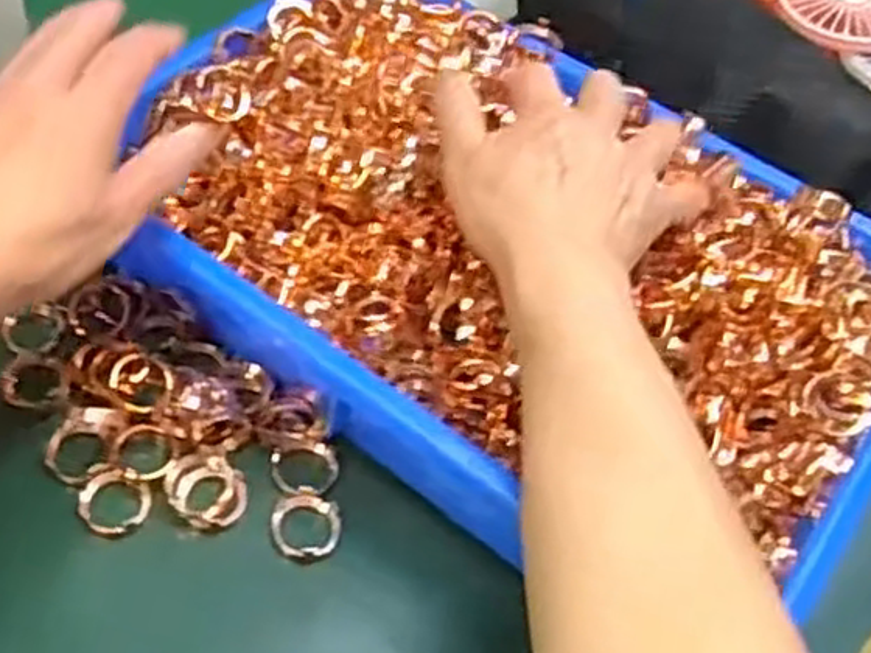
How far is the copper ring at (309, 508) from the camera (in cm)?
42.6
